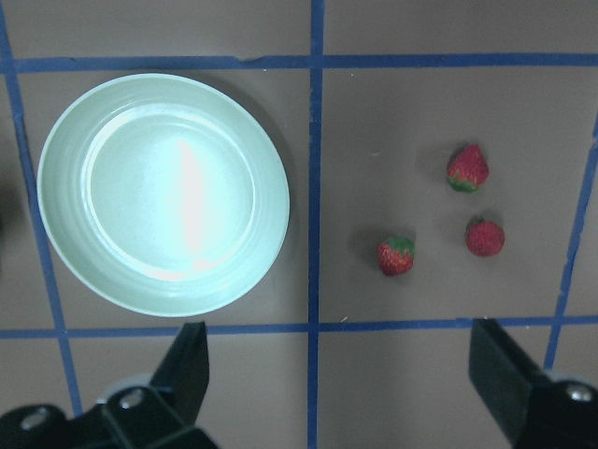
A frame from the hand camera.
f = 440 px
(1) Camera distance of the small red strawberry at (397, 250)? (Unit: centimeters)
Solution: 36.8
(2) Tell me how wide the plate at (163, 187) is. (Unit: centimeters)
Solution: 19.6
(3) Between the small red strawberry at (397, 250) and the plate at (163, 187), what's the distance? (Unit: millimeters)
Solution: 202
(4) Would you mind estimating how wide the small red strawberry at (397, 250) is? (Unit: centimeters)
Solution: 3.0
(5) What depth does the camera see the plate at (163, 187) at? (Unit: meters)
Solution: 0.361
